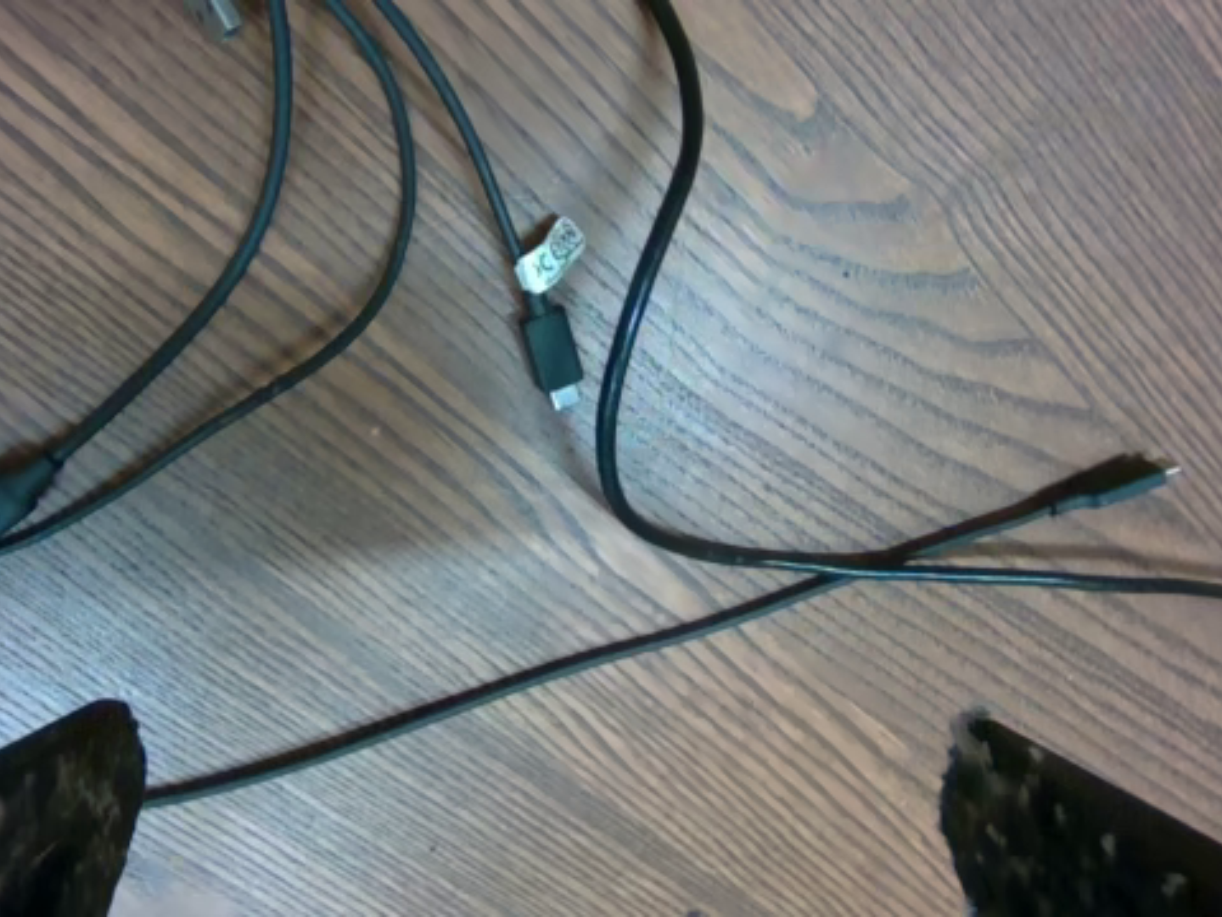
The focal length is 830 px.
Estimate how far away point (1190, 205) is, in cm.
24.8
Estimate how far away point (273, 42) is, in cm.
18.7
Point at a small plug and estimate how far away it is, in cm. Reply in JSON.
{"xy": [546, 329], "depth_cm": 21.2}
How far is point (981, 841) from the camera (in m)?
0.087
